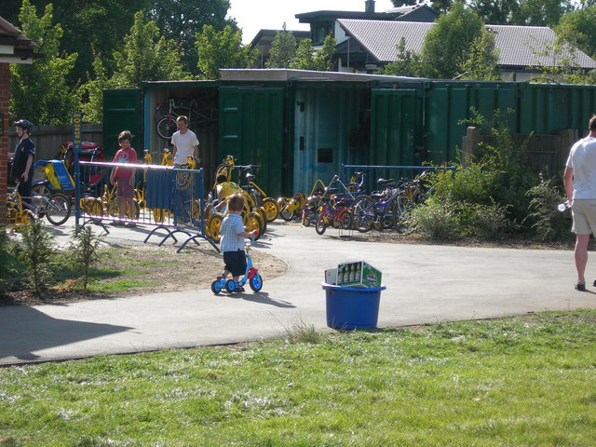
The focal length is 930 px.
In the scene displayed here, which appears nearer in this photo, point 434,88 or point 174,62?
point 434,88

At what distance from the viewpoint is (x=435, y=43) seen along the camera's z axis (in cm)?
5384

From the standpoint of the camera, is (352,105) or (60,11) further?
(60,11)

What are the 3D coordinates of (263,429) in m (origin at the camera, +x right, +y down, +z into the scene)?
(-0.21, 1.23, 5.57)

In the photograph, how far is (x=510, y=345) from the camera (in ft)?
26.8

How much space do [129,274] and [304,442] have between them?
738 cm

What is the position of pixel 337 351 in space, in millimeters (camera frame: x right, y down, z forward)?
(329, 1064, 7762)

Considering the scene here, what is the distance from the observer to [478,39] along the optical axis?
49.3 m

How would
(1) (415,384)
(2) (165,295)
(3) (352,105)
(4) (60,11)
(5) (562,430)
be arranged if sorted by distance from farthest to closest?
(4) (60,11) > (3) (352,105) > (2) (165,295) > (1) (415,384) > (5) (562,430)

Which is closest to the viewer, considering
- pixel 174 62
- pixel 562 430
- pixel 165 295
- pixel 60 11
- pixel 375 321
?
pixel 562 430

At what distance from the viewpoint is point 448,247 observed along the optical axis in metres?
16.0

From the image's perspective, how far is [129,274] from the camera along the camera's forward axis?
12328 millimetres

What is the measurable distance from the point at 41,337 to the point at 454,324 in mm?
3910

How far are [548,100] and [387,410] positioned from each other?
48.6 ft

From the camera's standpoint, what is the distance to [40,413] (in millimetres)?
5844

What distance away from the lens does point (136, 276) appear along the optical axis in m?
12.2

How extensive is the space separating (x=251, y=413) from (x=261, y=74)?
1663cm

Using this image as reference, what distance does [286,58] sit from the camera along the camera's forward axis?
59.5 metres

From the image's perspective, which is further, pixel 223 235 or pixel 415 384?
pixel 223 235

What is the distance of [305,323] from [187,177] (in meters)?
6.22

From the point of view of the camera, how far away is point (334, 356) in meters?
7.58

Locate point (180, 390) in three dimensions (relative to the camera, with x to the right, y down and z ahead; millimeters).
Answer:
(-806, 1144, 6395)

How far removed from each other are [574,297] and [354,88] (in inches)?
475
